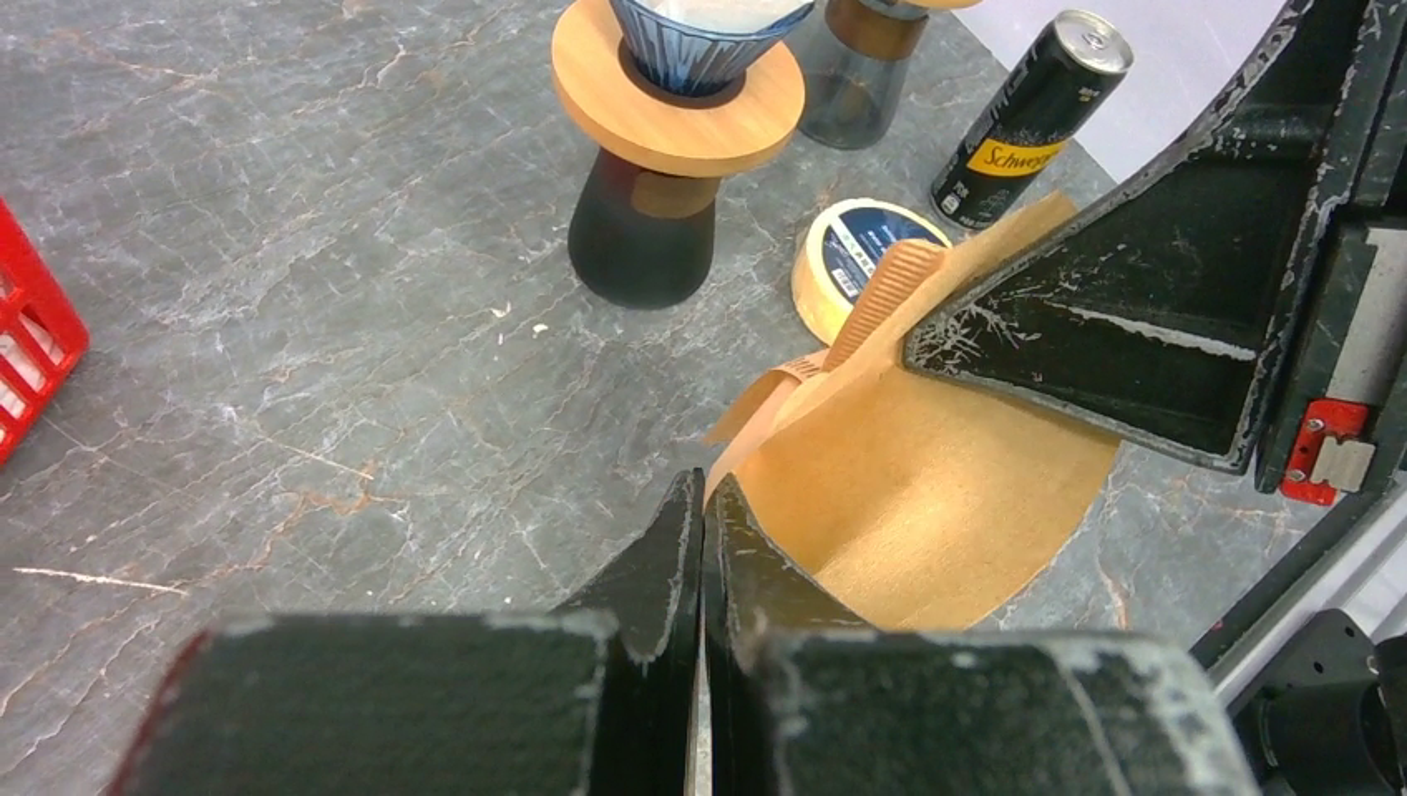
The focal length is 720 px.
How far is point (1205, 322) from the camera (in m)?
0.144
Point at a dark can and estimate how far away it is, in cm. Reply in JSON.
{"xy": [1077, 62], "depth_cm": 40.8}
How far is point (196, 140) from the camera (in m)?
0.423
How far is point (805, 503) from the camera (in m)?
0.176
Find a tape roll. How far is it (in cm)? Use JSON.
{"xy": [856, 228], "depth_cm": 45.6}
